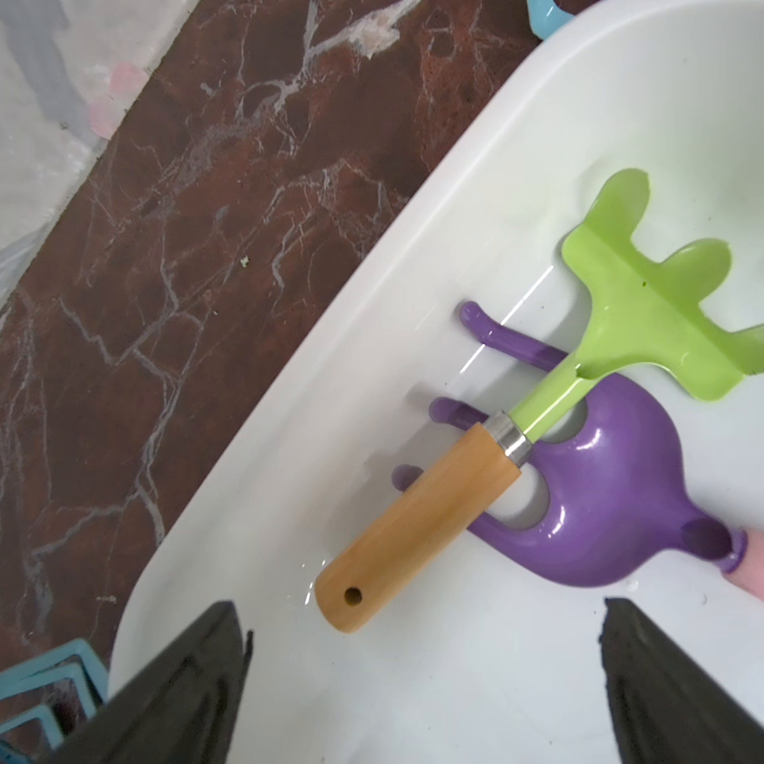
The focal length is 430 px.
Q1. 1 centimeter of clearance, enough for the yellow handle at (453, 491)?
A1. No.

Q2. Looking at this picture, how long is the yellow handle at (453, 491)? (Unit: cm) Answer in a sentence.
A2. The actual length of the yellow handle at (453, 491) is close to 7.8 centimeters.

